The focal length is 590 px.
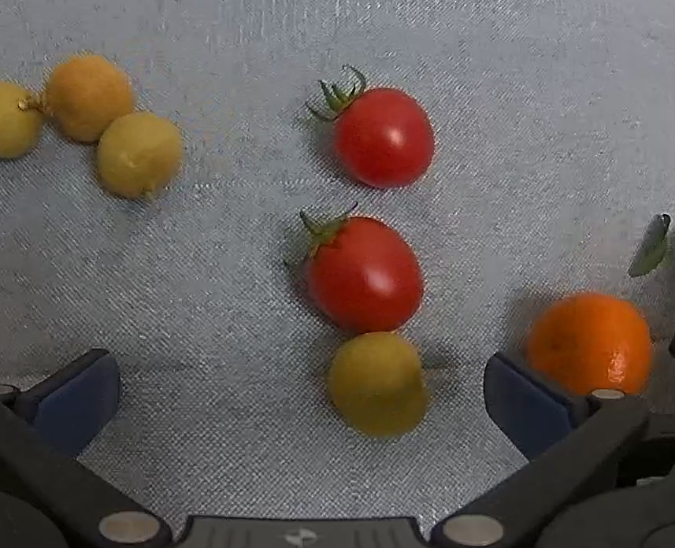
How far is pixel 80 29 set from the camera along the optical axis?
0.190m

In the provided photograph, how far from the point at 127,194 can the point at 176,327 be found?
0.144 feet

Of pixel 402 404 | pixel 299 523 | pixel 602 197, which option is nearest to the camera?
pixel 299 523

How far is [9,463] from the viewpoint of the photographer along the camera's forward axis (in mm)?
70

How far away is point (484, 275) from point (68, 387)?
0.129 m

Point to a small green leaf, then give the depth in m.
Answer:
(651, 243), 0.200 m

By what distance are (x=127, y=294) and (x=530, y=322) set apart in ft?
0.415

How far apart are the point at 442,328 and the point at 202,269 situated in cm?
7.5

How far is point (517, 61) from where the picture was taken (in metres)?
0.214

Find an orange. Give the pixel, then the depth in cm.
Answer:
[587,342], 15.5 cm

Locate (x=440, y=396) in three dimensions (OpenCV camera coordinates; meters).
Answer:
(0.031, 0.037, 0.171)

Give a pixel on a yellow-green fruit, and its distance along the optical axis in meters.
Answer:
[378, 383], 0.152 meters

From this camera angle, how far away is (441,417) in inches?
6.68

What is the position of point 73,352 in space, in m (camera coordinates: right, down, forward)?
(-0.077, 0.024, 0.160)

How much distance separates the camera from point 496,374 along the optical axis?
141 millimetres

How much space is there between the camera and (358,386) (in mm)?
153

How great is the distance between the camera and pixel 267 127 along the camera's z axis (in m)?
0.190

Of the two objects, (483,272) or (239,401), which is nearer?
(239,401)

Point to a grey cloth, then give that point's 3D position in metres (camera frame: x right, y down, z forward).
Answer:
(203,5), at (-0.050, -0.101, 0.200)

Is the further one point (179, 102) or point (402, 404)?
point (179, 102)

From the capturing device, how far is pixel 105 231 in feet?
0.566
